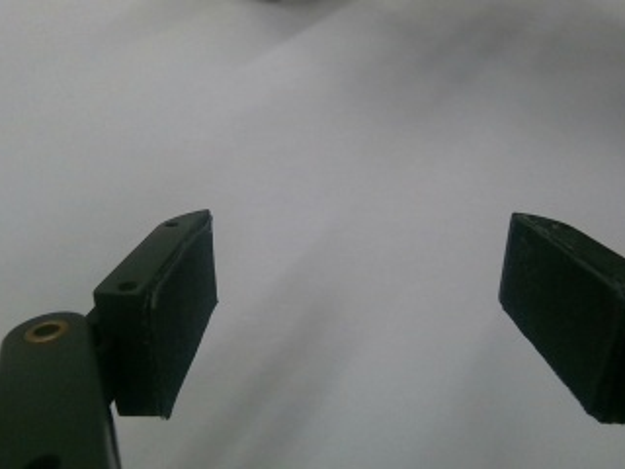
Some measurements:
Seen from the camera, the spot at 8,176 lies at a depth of 0.18 meters.
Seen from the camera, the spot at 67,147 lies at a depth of 0.20 meters.
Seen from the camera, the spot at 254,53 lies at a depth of 0.25 meters.
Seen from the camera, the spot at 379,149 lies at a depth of 0.23 meters.
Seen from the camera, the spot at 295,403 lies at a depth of 0.15 meters.
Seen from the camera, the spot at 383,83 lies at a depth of 0.26 meters.
